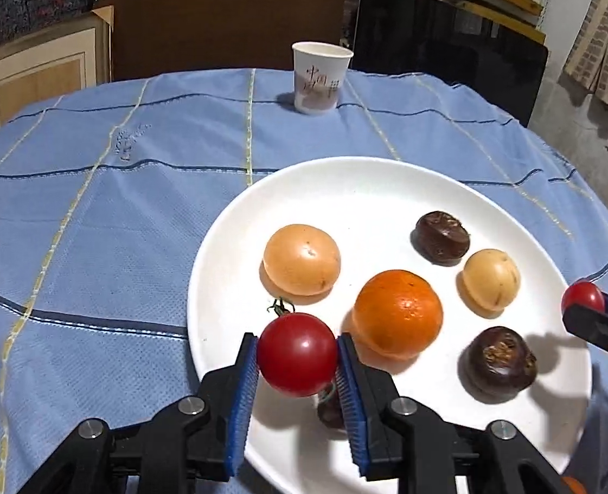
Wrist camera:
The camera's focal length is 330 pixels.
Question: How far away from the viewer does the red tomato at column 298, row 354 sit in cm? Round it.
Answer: 10 centimetres, roughly.

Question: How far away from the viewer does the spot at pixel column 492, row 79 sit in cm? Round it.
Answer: 118 centimetres, roughly.

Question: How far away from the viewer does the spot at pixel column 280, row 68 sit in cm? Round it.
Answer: 110 centimetres, roughly.

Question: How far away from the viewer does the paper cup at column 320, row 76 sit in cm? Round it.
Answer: 35 centimetres, roughly.

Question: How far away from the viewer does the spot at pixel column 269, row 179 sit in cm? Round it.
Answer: 22 centimetres, roughly.

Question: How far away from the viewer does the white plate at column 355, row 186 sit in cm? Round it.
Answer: 25 centimetres, roughly.

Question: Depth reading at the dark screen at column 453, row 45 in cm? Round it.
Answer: It's 106 centimetres away.

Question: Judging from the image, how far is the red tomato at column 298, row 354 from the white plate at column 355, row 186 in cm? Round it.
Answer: Best guess: 17 centimetres.

